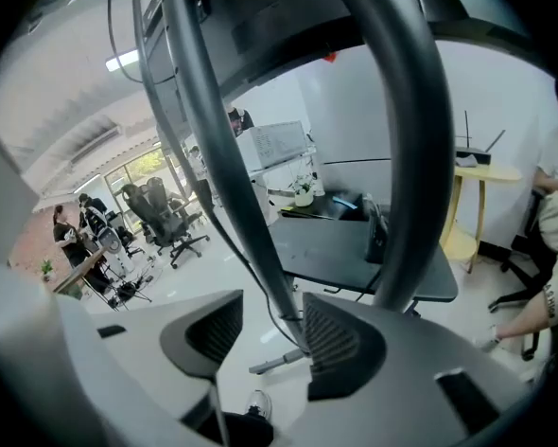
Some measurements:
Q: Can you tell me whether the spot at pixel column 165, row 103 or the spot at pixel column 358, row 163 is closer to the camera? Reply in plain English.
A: Between the spot at pixel column 165, row 103 and the spot at pixel column 358, row 163, the one more in the foreground is the spot at pixel column 165, row 103.
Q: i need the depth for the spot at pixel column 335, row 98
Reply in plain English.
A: The camera's distance to the spot at pixel column 335, row 98 comes out to 64.7 cm.
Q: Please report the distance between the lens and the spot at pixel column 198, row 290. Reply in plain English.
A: Judging by eye, the spot at pixel column 198, row 290 is 121.4 cm from the camera.
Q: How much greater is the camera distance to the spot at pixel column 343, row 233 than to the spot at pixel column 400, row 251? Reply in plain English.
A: The front-to-back separation from the spot at pixel column 400, row 251 back to the spot at pixel column 343, row 233 is 25.8 cm.
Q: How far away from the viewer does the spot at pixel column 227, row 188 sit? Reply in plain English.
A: The spot at pixel column 227, row 188 appears at a camera distance of 18.0 cm.
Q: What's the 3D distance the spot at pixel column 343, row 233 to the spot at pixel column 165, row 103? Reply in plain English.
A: Measured point to point, the spot at pixel column 343, row 233 and the spot at pixel column 165, row 103 are 66.9 cm apart.
